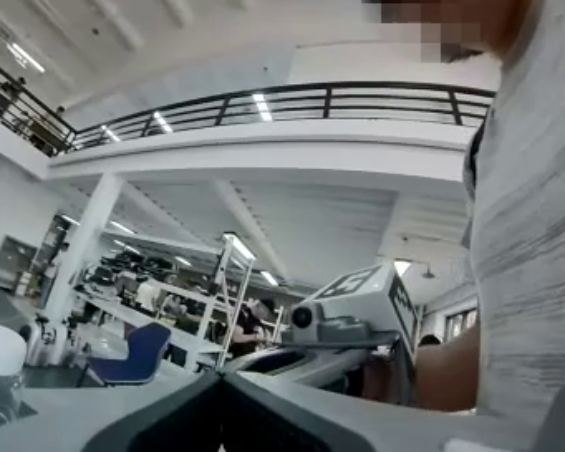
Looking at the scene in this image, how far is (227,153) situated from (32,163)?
4.064 m

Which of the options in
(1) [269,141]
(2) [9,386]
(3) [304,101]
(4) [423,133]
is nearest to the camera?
(2) [9,386]

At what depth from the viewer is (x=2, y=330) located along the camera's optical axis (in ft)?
0.431

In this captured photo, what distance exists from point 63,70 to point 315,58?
6073mm

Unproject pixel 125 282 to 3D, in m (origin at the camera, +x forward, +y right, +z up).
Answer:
(2.265, -1.656, -0.596)

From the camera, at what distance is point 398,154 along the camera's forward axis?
201.7 centimetres

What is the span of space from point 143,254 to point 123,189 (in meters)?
1.576

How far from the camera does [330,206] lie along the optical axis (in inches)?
121.91

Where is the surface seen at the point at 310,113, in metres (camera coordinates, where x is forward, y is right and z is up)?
(2.724, 0.340, 1.234)

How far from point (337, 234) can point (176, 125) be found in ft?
9.217

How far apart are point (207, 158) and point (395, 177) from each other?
5.667ft

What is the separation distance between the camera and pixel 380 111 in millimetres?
2561

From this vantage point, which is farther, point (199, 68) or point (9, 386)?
point (199, 68)

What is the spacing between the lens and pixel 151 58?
13.925 ft

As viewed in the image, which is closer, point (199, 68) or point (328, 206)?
point (328, 206)

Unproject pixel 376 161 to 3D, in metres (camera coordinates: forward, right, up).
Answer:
(2.033, 0.767, 0.517)

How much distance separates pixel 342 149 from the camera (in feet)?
6.986

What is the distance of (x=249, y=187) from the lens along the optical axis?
10.170ft

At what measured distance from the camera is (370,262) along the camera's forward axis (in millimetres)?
4386

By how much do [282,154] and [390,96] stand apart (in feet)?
4.697

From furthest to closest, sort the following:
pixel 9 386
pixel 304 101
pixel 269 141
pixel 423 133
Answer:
pixel 304 101
pixel 269 141
pixel 423 133
pixel 9 386

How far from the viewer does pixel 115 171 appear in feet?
9.263

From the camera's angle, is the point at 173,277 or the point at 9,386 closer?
the point at 9,386
